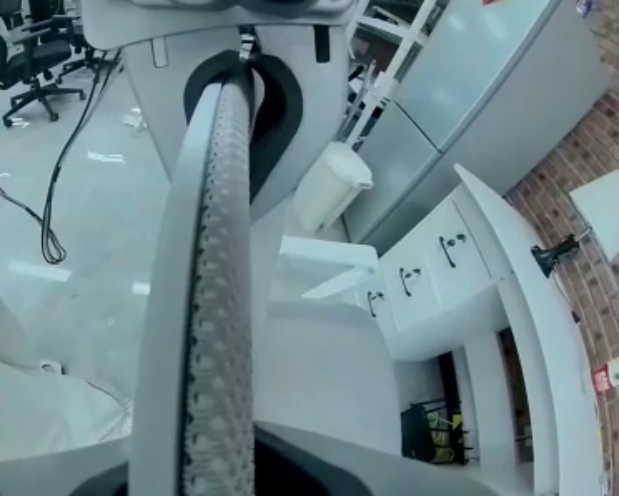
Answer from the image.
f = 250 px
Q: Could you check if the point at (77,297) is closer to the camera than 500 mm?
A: no
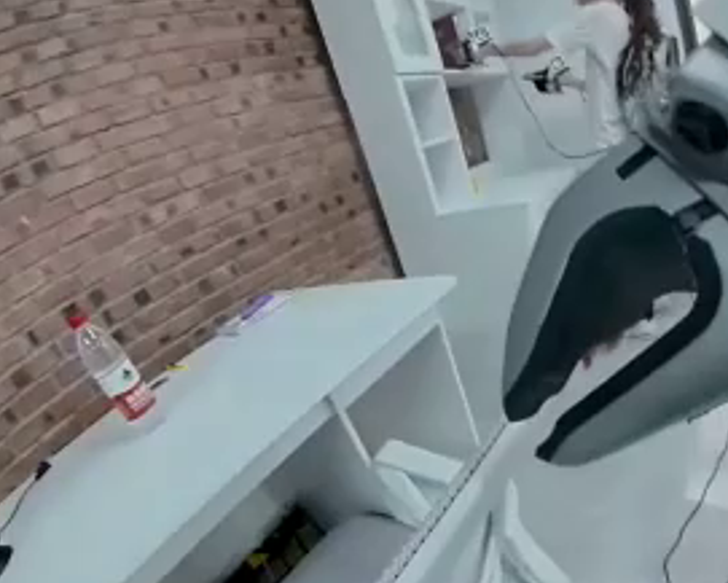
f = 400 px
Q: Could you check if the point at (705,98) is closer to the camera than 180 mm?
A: yes
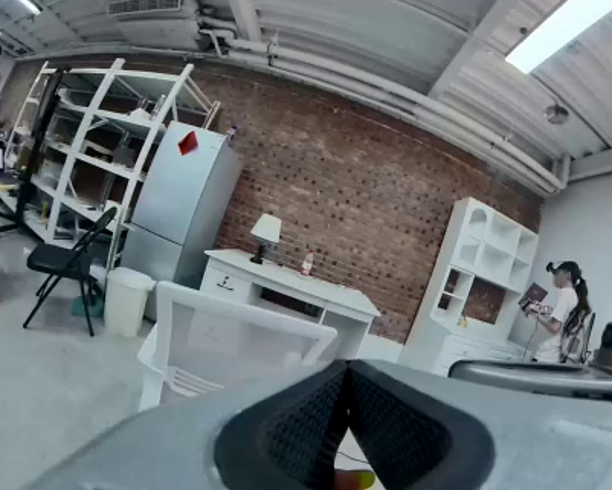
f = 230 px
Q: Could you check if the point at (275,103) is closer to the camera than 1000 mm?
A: no
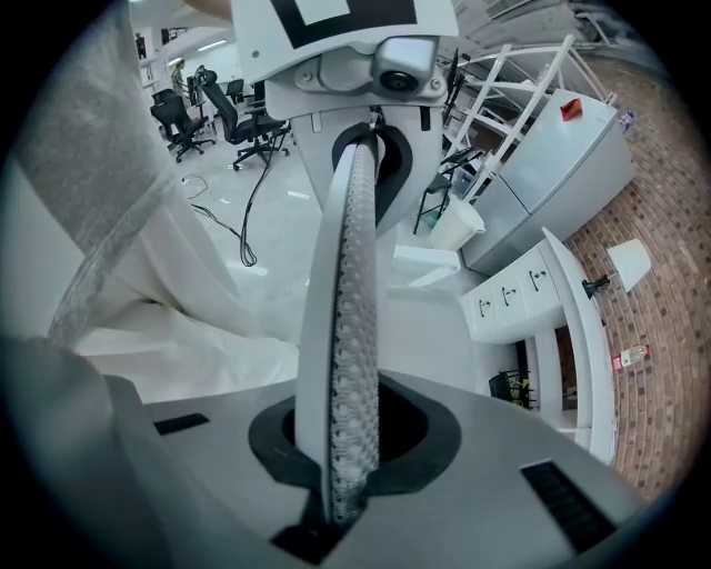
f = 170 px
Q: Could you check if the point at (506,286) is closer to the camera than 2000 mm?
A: yes
